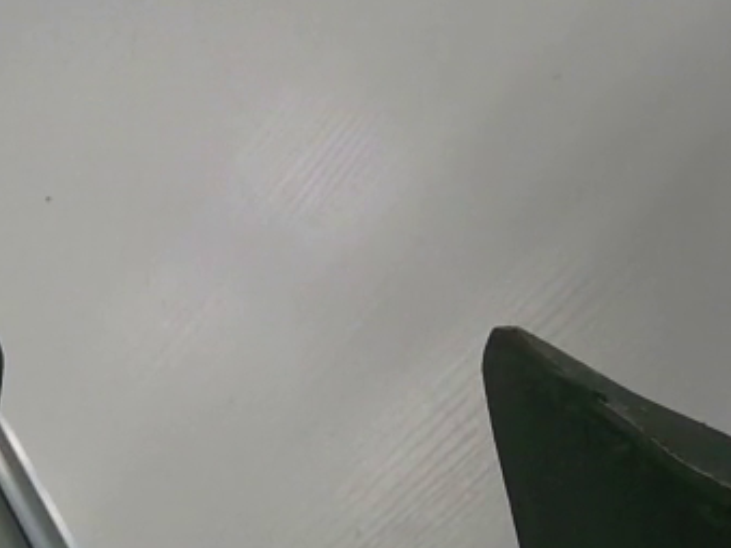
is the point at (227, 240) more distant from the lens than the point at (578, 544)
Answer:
Yep.
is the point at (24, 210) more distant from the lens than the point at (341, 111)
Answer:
Yep.
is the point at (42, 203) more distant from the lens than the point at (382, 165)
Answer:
Yep.
